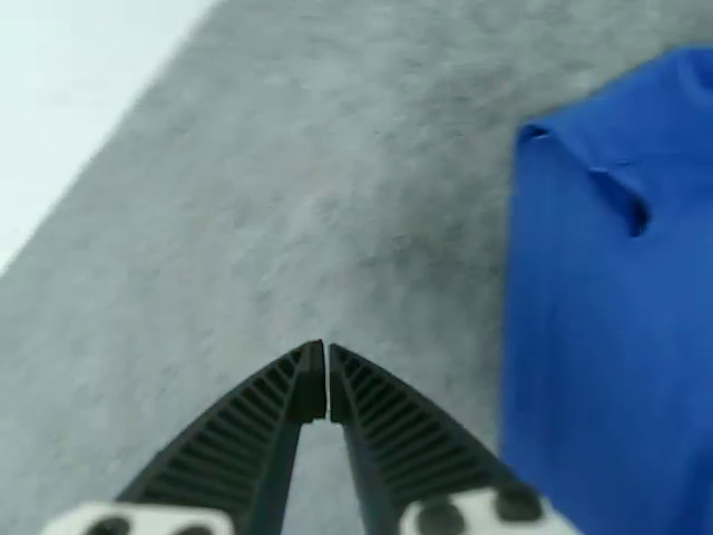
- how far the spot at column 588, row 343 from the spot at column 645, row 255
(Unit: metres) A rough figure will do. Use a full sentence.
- As the crow flies, the spot at column 588, row 343 to the spot at column 645, row 255 is 0.03m.
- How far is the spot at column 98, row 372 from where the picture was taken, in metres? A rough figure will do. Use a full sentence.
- In this image, the depth of the spot at column 98, row 372 is roughly 0.24m.
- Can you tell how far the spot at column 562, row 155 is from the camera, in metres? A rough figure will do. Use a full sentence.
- Looking through the camera, the spot at column 562, row 155 is about 0.18m away.
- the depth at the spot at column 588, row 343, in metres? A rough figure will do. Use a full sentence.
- Measured from the camera, the spot at column 588, row 343 is 0.17m away.
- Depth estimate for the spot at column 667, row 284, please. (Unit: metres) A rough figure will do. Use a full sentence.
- The distance from the camera to the spot at column 667, row 284 is 0.17m.
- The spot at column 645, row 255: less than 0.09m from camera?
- Nope
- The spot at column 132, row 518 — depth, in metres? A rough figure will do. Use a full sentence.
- The camera is separated from the spot at column 132, row 518 by 0.07m.
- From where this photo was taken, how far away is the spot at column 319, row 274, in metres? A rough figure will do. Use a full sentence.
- The distance from the camera to the spot at column 319, row 274 is 0.21m.
